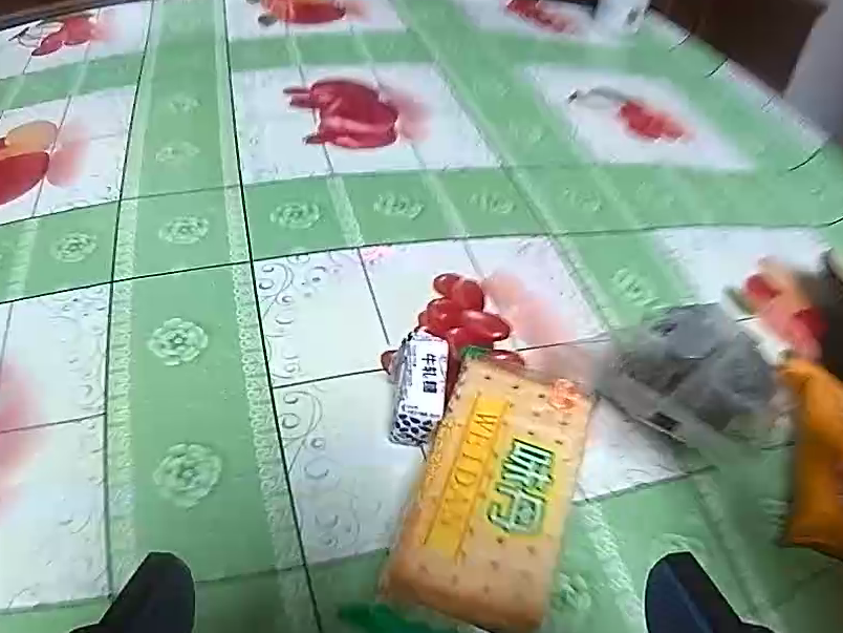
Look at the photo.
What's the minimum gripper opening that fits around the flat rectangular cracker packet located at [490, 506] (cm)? 4.8
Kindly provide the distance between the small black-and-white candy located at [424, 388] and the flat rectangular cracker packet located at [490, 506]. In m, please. 0.045
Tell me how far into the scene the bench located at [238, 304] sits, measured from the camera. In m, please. 0.250
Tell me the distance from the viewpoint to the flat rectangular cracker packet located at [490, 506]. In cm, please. 18.7
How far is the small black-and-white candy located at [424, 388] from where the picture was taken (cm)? 20.9
